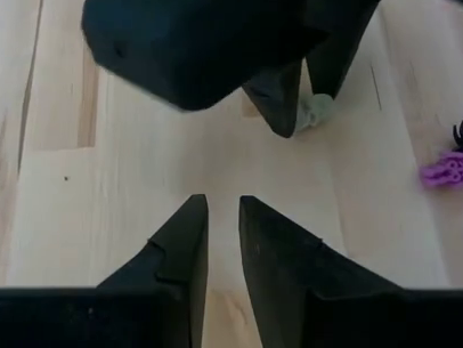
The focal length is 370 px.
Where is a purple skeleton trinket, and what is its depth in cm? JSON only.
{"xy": [459, 168], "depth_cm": 18.3}
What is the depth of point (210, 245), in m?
0.189
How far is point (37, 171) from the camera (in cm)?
21.1
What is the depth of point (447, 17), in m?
0.228
